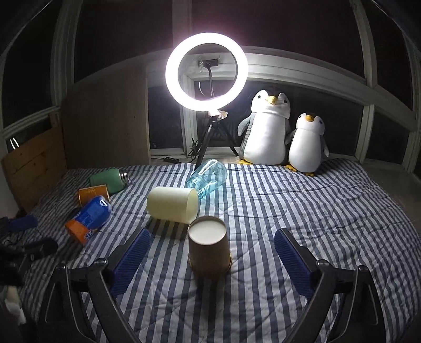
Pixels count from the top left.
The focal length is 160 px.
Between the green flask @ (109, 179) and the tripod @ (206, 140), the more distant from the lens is the tripod.
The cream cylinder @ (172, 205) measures 6.9 centimetres across.
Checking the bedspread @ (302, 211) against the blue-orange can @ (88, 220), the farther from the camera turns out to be the bedspread.
